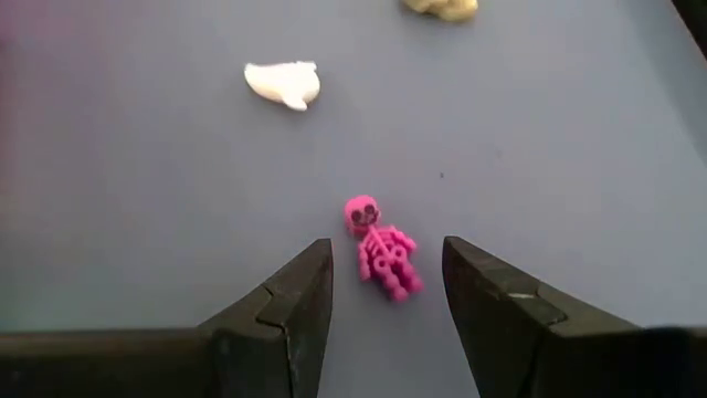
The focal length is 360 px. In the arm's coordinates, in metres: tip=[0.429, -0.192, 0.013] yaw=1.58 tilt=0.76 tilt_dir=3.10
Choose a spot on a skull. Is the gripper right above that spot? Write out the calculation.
Skull: at (361, 213)
Going straight down, the gripper lands at: (383, 262)
Offset right in the image: about -0.007 m
Offset up in the image: about 0.016 m
Image right, in the arm's axes = (cos(yaw), sin(yaw)) = (cos(1.58), sin(1.58)) = (-0.009, 1.000)
Image up, in the arm's axes = (-sin(yaw), cos(yaw)) = (-1.000, -0.009)
Move = offset right * image right + offset up * image up = -0.007 * (-0.009, 1.000) + 0.016 * (-1.000, -0.009) = (-0.016, -0.007) m
Target = tip + move = (0.429, -0.192) + (-0.016, -0.007) = (0.413, -0.199) m
Length of the move = sqrt((-0.016)^2 + (-0.007)^2) = 0.017 m
Lined up (within 0.02 m)? 0.017 < 0.02, so yes
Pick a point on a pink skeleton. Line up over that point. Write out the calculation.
Pink skeleton: at (387, 248)
Going straight down, the gripper lands at: (383, 262)
Offset right in the image: about 0.002 m
Offset up in the image: about 0.005 m
Image right, in the arm's axes = (cos(yaw), sin(yaw)) = (cos(1.58), sin(1.58)) = (-0.009, 1.000)
Image up, in the arm's axes = (-sin(yaw), cos(yaw)) = (-1.000, -0.009)
Move = offset right * image right + offset up * image up = 0.002 * (-0.009, 1.000) + 0.005 * (-1.000, -0.009) = (-0.005, 0.002) m
Target = tip + move = (0.429, -0.192) + (-0.005, 0.002) = (0.424, -0.190) m
Length of the move = sqrt((-0.005)^2 + 0.002^2) = 0.005 m
Lined up to begin with (within 0.02 m)? 0.005 < 0.02, so yes
